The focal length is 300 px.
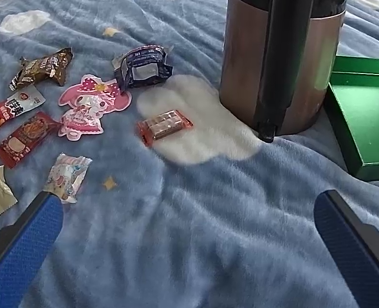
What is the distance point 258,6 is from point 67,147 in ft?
0.857

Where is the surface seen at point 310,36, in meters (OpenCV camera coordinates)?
(0.117, -0.109, 0.253)

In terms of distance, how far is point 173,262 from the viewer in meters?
0.248

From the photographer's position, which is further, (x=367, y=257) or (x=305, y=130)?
(x=305, y=130)

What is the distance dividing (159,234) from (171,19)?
41.1 cm

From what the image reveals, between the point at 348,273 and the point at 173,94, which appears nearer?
the point at 348,273

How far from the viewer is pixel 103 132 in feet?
1.128

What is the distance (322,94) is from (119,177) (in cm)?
25.8

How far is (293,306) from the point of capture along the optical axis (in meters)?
0.216

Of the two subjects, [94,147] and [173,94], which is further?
[173,94]

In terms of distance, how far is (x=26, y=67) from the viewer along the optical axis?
0.404 m

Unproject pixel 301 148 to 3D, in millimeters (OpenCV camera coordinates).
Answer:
(126, -3, 320)

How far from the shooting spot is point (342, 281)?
21.9 centimetres

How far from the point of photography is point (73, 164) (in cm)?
30.9

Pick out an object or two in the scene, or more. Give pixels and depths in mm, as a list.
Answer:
- brown packet (44, 69): 391 mm
- dark red packet (27, 138): 331 mm
- small red bar (165, 125): 346 mm
- pink cartoon packet (90, 105): 363 mm
- dark blue packet (144, 68): 382 mm
- pale candy packet (67, 173): 290 mm

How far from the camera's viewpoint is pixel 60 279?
0.770 feet

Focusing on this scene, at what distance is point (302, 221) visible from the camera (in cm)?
26.7

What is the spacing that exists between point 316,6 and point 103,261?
300mm
